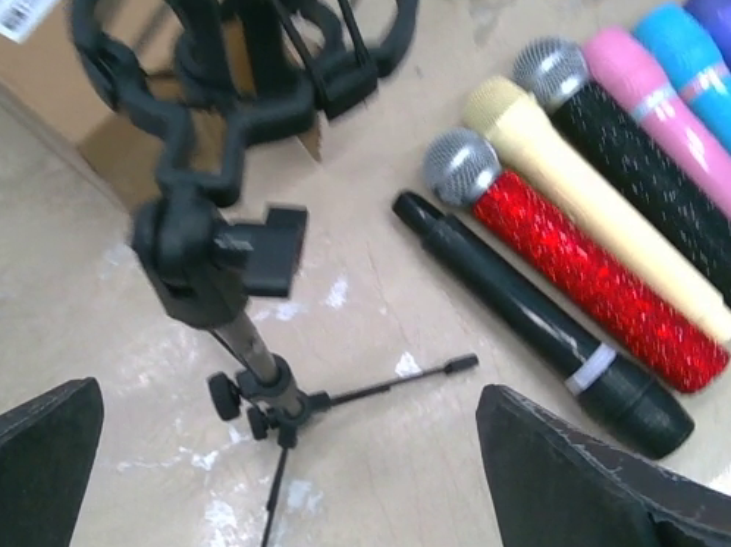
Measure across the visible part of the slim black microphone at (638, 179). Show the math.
Physical size ≈ 4.0 cm
Edge pixels: (622, 194), (667, 154)
Apparent size = sqrt((667 - 622)^2 + (194 - 154)^2) = 60 px
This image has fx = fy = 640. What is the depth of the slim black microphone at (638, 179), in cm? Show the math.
Distance from the camera = focal length * physical size / apparent size = 640 * 4.0 / 60 = 42.7 cm
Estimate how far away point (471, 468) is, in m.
0.407
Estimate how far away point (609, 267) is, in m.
0.409
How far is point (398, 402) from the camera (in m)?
0.422
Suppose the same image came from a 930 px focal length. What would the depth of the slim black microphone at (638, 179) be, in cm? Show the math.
Distance from the camera = focal length * physical size / apparent size = 930 * 4.0 / 60 = 62.0 cm
